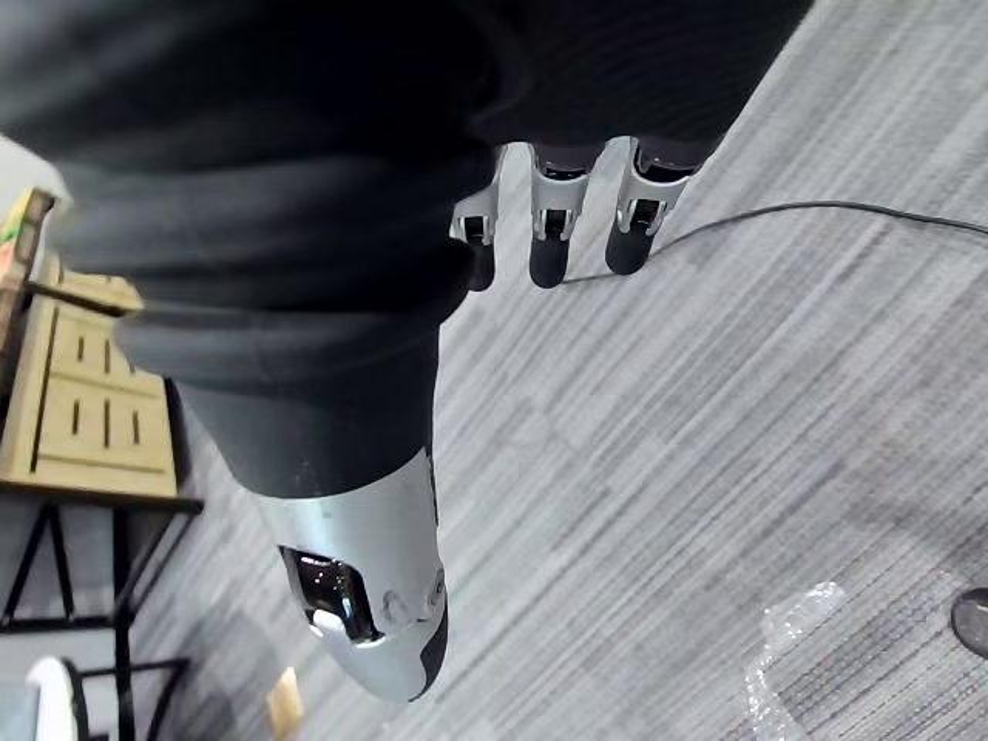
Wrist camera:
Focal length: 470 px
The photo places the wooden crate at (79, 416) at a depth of fifty-seven inches.
